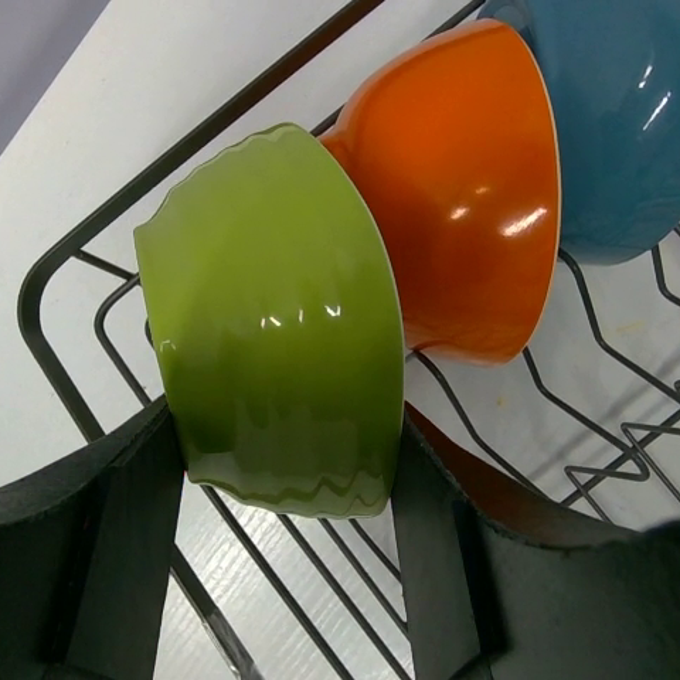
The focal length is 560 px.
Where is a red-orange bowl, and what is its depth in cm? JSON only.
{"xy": [444, 140], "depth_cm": 15.4}
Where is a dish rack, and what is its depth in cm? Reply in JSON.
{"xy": [601, 421], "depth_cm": 26.0}
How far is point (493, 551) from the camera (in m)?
0.06
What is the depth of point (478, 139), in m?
0.15
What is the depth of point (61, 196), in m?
0.30
